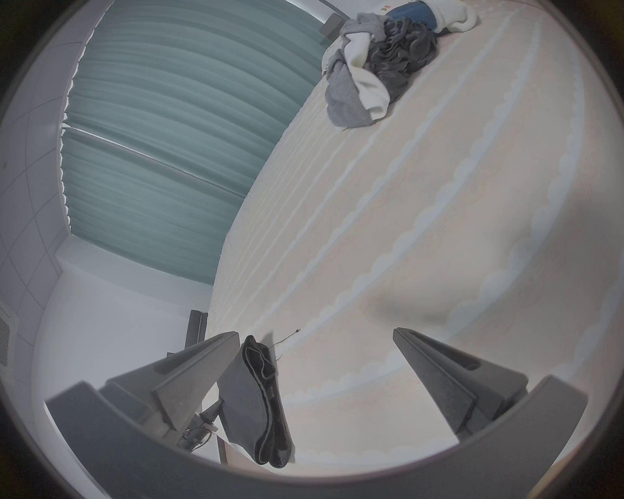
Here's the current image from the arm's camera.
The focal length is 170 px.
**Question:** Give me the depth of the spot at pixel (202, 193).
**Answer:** The depth is 145.8 cm.

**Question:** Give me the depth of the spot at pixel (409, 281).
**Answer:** The depth is 12.5 cm.

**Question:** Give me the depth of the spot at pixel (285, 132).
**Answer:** The depth is 93.5 cm.

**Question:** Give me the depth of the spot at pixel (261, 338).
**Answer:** The depth is 29.4 cm.

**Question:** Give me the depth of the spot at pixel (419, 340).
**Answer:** The depth is 6.7 cm.

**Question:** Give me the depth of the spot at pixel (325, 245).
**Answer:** The depth is 22.8 cm.

